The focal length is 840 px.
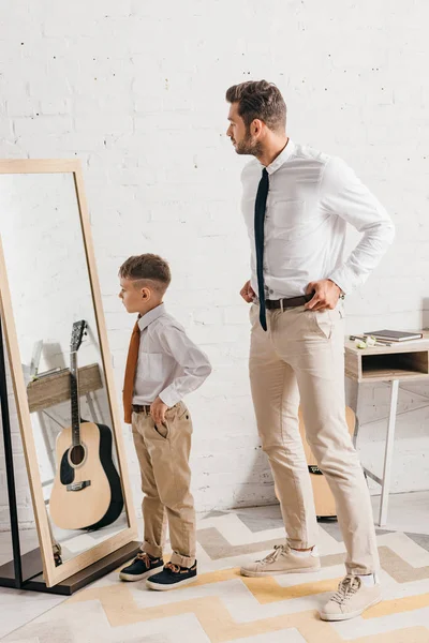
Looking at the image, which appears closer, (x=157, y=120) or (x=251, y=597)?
(x=251, y=597)

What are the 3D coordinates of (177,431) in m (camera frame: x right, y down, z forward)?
(-0.11, 0.33, 2.53)

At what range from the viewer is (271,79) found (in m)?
3.17

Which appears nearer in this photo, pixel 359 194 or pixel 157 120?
pixel 359 194

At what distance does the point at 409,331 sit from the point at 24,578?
173 centimetres

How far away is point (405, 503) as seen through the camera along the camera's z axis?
11.1 ft

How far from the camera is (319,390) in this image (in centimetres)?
238

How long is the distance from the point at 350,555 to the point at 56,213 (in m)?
1.38

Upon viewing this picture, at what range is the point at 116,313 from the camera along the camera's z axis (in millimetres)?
3172

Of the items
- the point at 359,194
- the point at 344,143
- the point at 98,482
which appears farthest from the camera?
the point at 344,143

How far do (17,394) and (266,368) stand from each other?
2.45 feet

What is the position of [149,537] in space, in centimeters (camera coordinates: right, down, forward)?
(-21, 69, 269)

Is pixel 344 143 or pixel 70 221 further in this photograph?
pixel 344 143

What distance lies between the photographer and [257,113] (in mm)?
2354

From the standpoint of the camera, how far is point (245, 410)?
10.9 ft

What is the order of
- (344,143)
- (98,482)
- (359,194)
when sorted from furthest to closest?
(344,143) → (98,482) → (359,194)

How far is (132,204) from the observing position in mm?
3127

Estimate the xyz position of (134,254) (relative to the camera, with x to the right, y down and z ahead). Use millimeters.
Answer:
(-301, -252, 3156)

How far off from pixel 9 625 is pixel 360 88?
2.27 metres

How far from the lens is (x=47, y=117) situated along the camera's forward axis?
119 inches

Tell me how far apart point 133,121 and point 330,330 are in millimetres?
1217

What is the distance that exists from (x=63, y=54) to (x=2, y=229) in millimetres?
869

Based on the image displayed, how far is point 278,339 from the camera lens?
2443 mm
